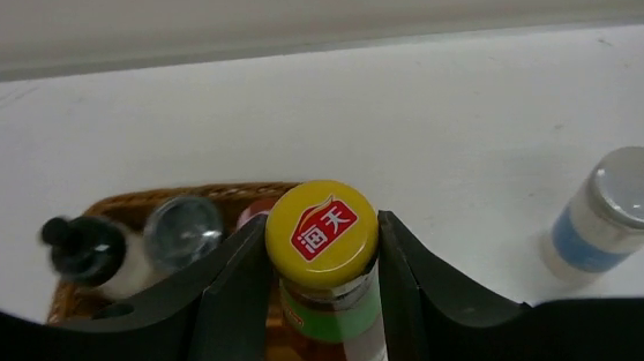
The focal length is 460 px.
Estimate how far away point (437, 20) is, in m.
0.583
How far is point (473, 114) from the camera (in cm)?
51.7
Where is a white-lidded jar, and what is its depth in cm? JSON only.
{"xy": [636, 192], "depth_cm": 29.8}
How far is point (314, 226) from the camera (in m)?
0.127
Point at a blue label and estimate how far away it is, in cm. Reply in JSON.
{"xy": [583, 255], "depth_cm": 35.9}
